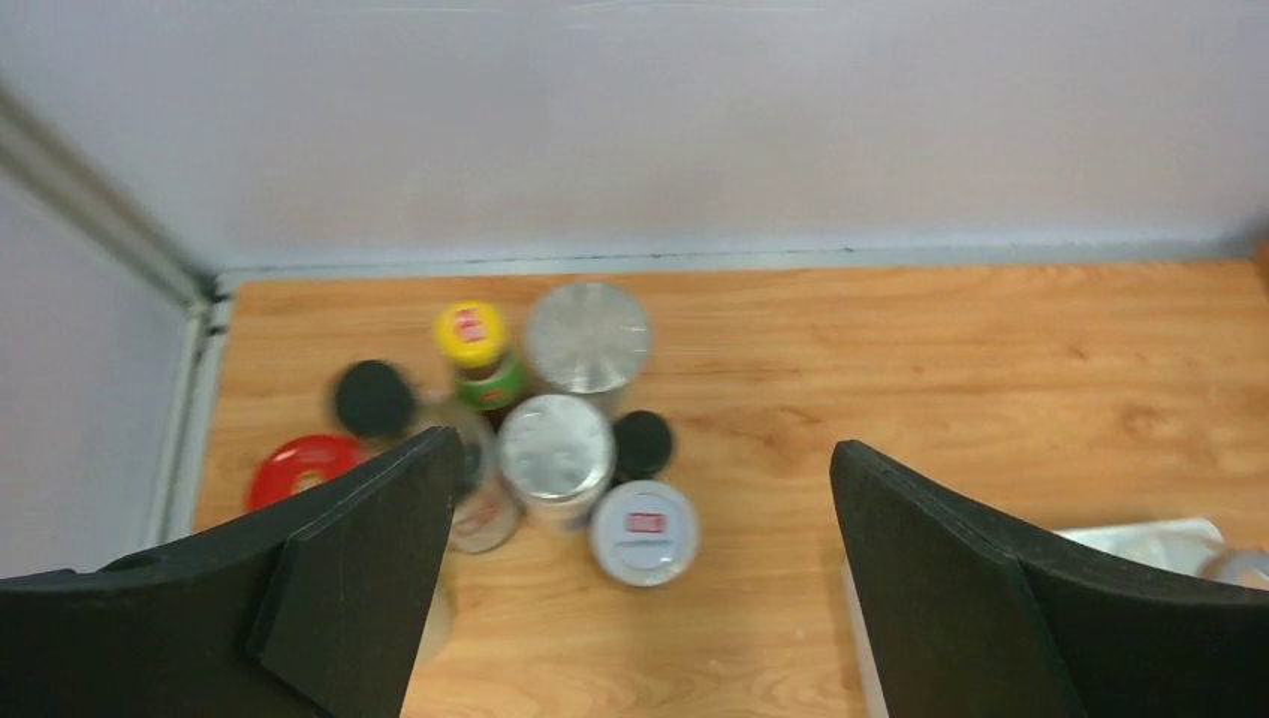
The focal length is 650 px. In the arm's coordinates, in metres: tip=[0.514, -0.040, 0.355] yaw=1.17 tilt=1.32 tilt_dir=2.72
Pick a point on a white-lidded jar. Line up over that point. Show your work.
White-lidded jar: at (557, 452)
Going straight down, the gripper lands at: (623, 581)
Gap right in the picture: about -0.037 m
Gap up in the picture: about 0.056 m
Picture right, in the arm's axes = (cos(yaw), sin(yaw)) = (cos(1.17), sin(1.17)) = (0.390, 0.921)
Picture up, in the arm's axes = (-sin(yaw), cos(yaw)) = (-0.921, 0.390)
Move = gap right * picture right + gap up * picture up = -0.037 * (0.390, 0.921) + 0.056 * (-0.921, 0.390) = (-0.066, -0.012) m
Goal = tip + move = (0.514, -0.040) + (-0.066, -0.012) = (0.448, -0.052) m
Length of the move = sqrt((-0.066)^2 + (-0.012)^2) = 0.067 m
Lined up before the move (within 0.02 m)? 0.067 >= 0.02, so no
